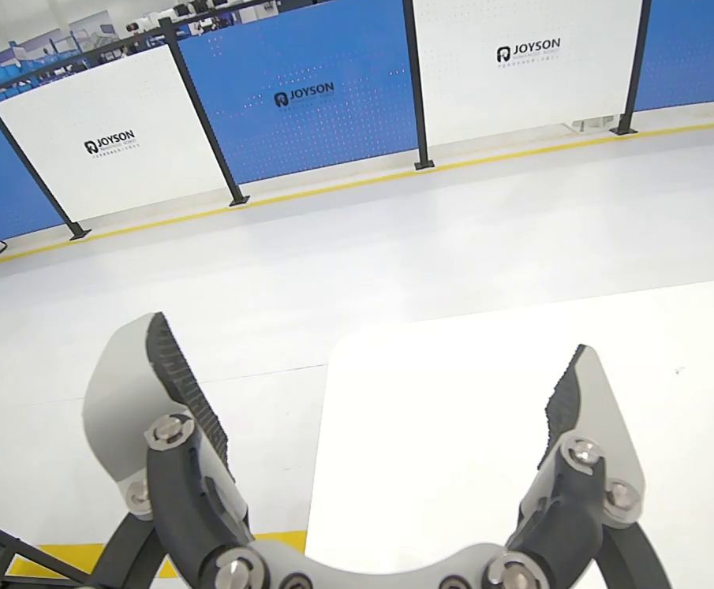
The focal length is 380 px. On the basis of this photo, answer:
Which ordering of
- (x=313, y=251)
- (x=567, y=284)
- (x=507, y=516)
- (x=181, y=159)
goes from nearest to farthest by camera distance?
(x=507, y=516) → (x=567, y=284) → (x=313, y=251) → (x=181, y=159)

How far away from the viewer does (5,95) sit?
2.580 metres

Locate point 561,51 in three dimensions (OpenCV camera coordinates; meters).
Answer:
(1.282, -1.533, 2.384)

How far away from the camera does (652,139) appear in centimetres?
246.2

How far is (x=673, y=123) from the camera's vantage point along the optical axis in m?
2.569

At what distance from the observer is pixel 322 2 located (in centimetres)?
232.0

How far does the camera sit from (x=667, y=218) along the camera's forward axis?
1783mm

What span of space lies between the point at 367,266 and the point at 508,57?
1678mm

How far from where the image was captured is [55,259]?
285.5 cm

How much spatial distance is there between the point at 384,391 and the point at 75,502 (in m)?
1.403

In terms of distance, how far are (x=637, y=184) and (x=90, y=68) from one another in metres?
3.437

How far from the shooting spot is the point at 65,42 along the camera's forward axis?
4.065 m

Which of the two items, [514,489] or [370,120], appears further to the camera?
[370,120]

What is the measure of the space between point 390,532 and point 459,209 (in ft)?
7.019

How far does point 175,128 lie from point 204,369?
195.5 cm

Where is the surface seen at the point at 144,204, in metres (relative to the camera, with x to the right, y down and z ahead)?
(-1.683, -0.712, 3.090)

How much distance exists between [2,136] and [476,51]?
3.273 m

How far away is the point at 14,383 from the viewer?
179.7 cm

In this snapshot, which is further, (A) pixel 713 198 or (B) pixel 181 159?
(B) pixel 181 159

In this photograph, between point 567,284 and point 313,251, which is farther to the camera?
point 313,251

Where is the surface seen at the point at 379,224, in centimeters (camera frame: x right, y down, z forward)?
(13.7, -41.1, 227.4)

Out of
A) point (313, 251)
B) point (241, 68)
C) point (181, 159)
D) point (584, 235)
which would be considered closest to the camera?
point (584, 235)

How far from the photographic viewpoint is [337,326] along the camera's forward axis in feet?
5.485
